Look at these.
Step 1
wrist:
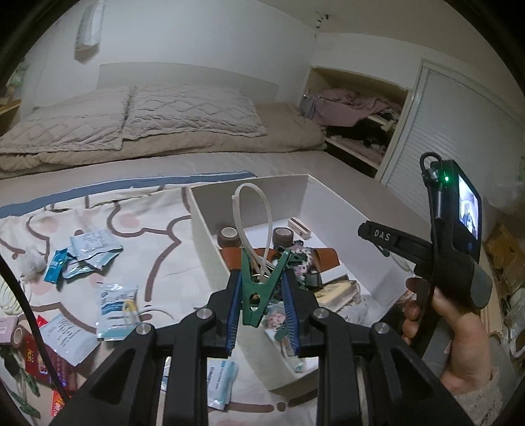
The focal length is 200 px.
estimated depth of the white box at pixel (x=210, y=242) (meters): 0.233
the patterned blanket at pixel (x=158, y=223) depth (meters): 0.381
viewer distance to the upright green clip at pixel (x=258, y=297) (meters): 0.117
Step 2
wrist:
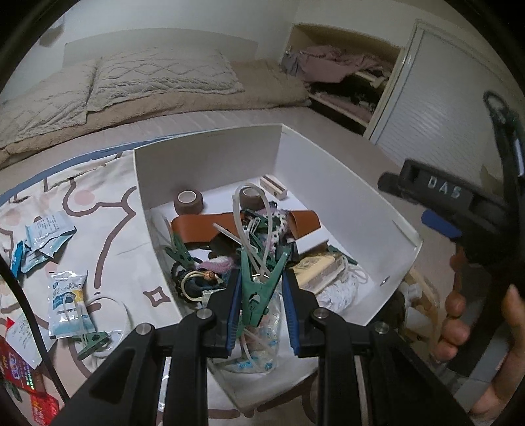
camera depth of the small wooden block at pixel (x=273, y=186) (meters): 0.362
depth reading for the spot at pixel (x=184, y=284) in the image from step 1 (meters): 0.289
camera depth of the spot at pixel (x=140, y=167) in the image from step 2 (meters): 0.245
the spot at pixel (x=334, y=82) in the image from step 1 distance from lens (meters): 1.271
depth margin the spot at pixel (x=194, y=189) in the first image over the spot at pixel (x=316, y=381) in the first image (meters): 0.116
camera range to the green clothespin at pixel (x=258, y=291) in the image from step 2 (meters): 0.116
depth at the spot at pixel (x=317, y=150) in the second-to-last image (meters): 1.196
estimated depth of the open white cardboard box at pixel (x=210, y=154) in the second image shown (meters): 0.302
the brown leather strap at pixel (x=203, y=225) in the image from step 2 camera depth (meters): 0.276
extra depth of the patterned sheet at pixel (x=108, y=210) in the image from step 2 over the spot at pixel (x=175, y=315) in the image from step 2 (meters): 0.070
